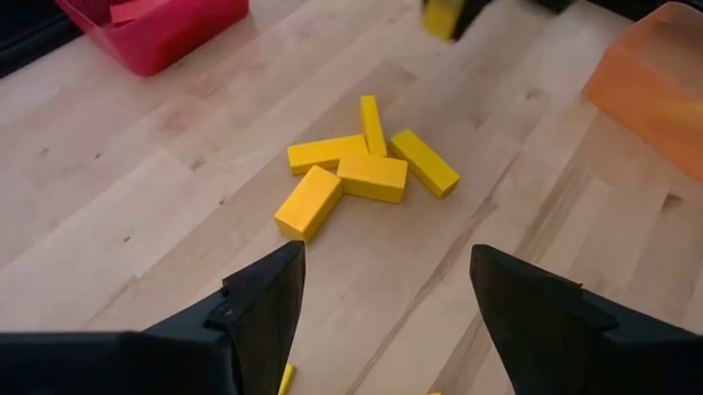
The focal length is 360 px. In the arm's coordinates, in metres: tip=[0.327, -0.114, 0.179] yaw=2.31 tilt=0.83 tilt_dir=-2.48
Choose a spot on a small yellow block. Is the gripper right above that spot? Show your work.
Small yellow block: pixel (371, 175)
Going straight down, the gripper lands at: (349, 336)
Gap right in the image ≈ 0.017 m
Gap up in the image ≈ 0.130 m
Image right, in the arm's axes = (cos(yaw), sin(yaw)) = (cos(2.31), sin(2.31)) = (-0.674, 0.739)
Image up, in the arm's axes = (-sin(yaw), cos(yaw)) = (-0.739, -0.674)
Move = gap right * image right + gap up * image up = 0.017 * (-0.674, 0.739) + 0.130 * (-0.739, -0.674) = (-0.108, -0.075) m
Goal = tip + move = (0.327, -0.114) + (-0.108, -0.075) = (0.219, -0.189) m
Length of the move = sqrt((-0.108)^2 + (-0.075)^2) = 0.131 m
Lined up (within 0.02 m)? 0.131 >= 0.02, so no
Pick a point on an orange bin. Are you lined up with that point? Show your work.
Orange bin: pixel (645, 83)
Going straight down, the gripper lands at: (349, 336)
Gap right in the image ≈ 0.296 m
Gap up in the image ≈ 0.232 m
Image right, in the arm's axes = (cos(yaw), sin(yaw)) = (cos(2.31), sin(2.31)) = (-0.674, 0.739)
Image up, in the arm's axes = (-sin(yaw), cos(yaw)) = (-0.739, -0.674)
Move = gap right * image right + gap up * image up = 0.296 * (-0.674, 0.739) + 0.232 * (-0.739, -0.674) = (-0.371, 0.062) m
Goal = tip + move = (0.327, -0.114) + (-0.371, 0.062) = (-0.044, -0.052) m
Length of the move = sqrt((-0.371)^2 + 0.062^2) = 0.376 m
Lined up (within 0.02 m)? 0.376 >= 0.02, so no
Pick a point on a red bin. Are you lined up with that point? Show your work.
Red bin: pixel (147, 43)
Going straight down, the gripper lands at: (349, 336)
Gap right in the image ≈ -0.213 m
Gap up in the image ≈ 0.282 m
Image right, in the arm's axes = (cos(yaw), sin(yaw)) = (cos(2.31), sin(2.31)) = (-0.674, 0.739)
Image up, in the arm's axes = (-sin(yaw), cos(yaw)) = (-0.739, -0.674)
Move = gap right * image right + gap up * image up = -0.213 * (-0.674, 0.739) + 0.282 * (-0.739, -0.674) = (-0.065, -0.347) m
Goal = tip + move = (0.327, -0.114) + (-0.065, -0.347) = (0.262, -0.461) m
Length of the move = sqrt((-0.065)^2 + (-0.347)^2) = 0.353 m
Lined up (within 0.02 m)? 0.353 >= 0.02, so no
